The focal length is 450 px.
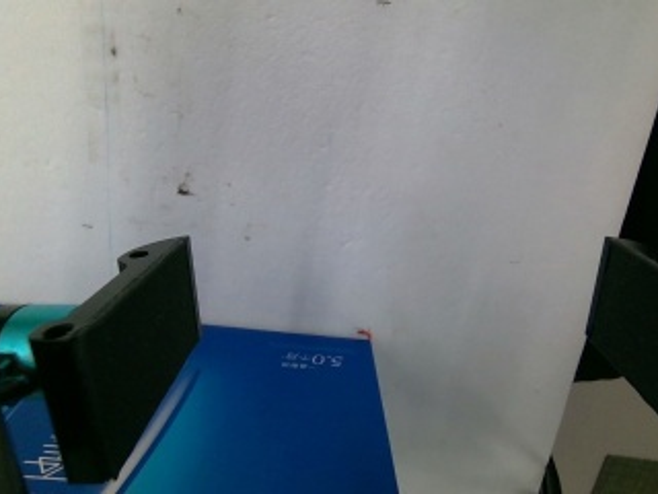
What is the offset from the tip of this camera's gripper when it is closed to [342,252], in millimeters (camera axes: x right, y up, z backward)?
(-8, 5, -150)

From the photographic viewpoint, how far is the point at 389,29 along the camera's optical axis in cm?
22.8

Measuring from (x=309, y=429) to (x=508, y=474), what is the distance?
202 millimetres

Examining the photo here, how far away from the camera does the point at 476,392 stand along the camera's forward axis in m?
0.29

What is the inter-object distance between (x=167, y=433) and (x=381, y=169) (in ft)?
0.54

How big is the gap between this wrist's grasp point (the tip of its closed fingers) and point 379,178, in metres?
0.14

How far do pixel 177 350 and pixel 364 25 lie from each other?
0.20 meters

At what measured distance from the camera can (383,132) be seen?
0.24 metres

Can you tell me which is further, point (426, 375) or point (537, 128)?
point (426, 375)

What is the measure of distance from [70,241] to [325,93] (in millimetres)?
165

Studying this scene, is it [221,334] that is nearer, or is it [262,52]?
[262,52]

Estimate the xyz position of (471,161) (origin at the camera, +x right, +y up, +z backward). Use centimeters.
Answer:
(8.1, 4.8, -24.8)

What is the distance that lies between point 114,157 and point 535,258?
0.25 meters

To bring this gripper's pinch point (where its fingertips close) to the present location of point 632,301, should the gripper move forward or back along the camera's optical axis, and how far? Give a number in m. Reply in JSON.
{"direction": "back", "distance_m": 0.028}

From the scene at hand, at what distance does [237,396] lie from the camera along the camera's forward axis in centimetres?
21.0

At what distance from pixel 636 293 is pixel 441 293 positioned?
0.19 m

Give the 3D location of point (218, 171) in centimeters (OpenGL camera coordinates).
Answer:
(-6.0, 4.1, -24.8)

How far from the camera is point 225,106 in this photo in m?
0.24

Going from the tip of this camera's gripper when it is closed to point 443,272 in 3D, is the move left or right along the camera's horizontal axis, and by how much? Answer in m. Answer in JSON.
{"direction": "right", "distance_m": 0.053}

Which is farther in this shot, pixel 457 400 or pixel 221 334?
pixel 457 400

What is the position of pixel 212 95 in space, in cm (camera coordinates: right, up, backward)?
(-6.0, 7.9, -23.6)

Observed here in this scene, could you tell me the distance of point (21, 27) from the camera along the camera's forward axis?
22.6cm

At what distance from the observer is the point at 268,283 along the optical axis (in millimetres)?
267

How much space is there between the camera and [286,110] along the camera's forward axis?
239 mm

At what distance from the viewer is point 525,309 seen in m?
0.28
